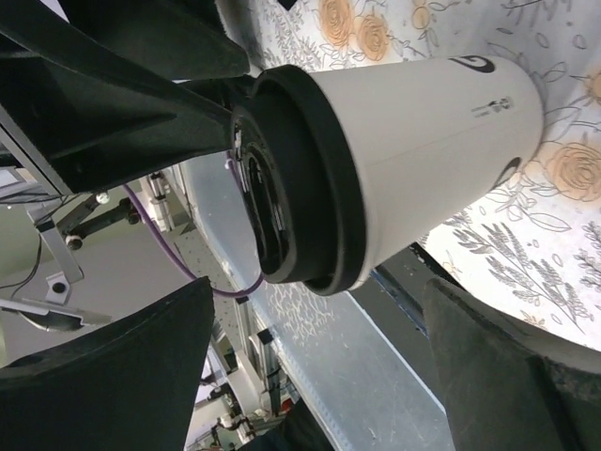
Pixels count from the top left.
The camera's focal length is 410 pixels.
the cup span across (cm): 7.0
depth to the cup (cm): 12.9
